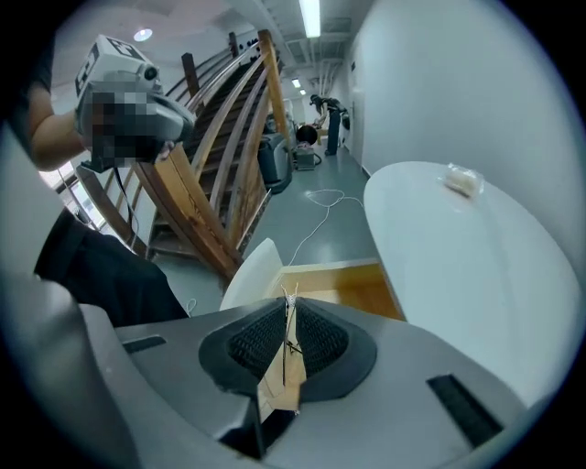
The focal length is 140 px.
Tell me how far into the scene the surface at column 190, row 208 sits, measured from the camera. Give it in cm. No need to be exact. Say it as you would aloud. Forty-eight centimetres
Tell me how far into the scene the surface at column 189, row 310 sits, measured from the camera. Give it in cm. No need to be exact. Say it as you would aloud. Eighty centimetres
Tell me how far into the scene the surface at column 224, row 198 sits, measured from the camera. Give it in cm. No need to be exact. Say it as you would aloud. One hundred five centimetres
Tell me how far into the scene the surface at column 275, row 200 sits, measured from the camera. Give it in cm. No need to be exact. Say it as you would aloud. One hundred seventy centimetres
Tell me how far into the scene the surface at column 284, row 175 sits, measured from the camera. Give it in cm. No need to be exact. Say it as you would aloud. One hundred seventy-nine centimetres
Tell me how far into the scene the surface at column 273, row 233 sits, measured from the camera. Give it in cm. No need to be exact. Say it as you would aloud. One hundred twenty-nine centimetres
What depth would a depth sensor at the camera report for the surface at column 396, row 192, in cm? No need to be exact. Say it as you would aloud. Eighteen centimetres
